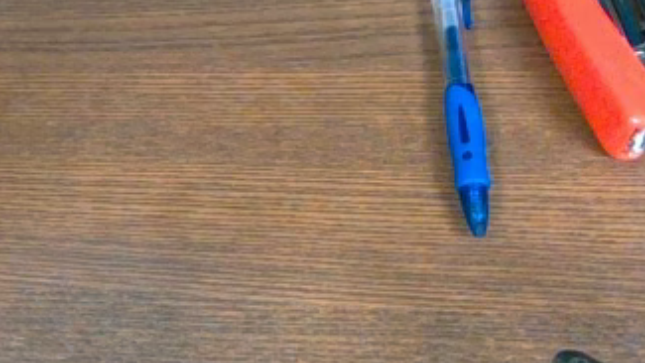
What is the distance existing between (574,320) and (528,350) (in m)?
0.017

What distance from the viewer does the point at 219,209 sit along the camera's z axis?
0.746 feet

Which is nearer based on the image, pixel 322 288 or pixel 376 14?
pixel 322 288

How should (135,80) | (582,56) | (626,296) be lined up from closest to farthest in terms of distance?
(626,296)
(582,56)
(135,80)

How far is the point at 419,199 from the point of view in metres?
0.227

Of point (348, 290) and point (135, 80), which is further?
point (135, 80)

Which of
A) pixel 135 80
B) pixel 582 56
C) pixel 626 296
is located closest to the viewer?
pixel 626 296

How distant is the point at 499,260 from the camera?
21.5cm

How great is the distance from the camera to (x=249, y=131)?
24.4cm

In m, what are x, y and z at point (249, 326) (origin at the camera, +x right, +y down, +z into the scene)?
(-0.024, 0.046, 0.207)

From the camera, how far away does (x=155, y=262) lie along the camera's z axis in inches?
8.58

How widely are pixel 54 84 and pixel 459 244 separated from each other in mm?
174

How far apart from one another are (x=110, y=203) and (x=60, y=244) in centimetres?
2.3

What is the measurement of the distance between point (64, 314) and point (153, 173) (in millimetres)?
60

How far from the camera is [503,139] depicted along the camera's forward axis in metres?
0.238

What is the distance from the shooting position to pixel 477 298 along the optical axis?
0.209 m

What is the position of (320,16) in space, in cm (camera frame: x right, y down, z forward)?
(-0.2, -6.9, 27.1)

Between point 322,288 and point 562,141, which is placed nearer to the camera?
point 322,288

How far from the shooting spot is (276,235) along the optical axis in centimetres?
22.2

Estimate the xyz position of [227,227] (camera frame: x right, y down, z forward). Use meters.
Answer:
(-0.034, 0.016, 0.224)

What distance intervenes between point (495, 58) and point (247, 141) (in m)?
0.100

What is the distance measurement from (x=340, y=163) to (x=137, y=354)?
0.095m

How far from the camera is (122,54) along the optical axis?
0.266m
